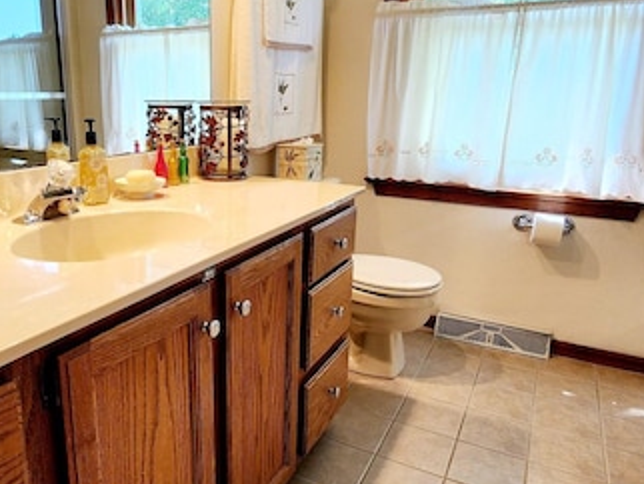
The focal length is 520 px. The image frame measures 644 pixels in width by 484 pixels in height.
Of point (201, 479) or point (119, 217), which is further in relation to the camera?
point (119, 217)

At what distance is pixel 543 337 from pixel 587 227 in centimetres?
53

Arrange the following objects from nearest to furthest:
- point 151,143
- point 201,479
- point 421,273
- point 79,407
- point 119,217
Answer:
point 79,407, point 201,479, point 119,217, point 151,143, point 421,273

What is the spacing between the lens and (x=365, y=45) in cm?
240

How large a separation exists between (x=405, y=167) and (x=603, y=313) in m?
1.01

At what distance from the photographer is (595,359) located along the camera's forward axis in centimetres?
239

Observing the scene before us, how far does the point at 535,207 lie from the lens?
2298mm

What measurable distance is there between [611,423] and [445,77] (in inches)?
56.5

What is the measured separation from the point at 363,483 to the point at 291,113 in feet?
4.46

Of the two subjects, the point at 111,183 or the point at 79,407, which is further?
the point at 111,183

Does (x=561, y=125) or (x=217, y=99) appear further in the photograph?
(x=561, y=125)

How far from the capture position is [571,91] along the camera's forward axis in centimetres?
210

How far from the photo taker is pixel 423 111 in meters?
2.33

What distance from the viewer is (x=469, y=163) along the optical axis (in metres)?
2.30

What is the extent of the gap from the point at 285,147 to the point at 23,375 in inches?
61.0

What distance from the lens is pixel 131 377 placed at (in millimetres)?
784

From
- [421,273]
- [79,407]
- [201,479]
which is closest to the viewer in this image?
[79,407]

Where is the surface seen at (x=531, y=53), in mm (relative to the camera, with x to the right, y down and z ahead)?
(781, -730, 2110)

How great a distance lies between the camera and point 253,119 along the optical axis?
1810 mm

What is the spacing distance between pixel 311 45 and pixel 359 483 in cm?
165

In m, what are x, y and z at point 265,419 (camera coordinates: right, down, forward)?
(-0.15, 0.42, 1.25)

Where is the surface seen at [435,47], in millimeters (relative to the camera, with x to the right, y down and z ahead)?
(452, -817, 2239)

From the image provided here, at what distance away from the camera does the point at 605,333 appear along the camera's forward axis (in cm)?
236
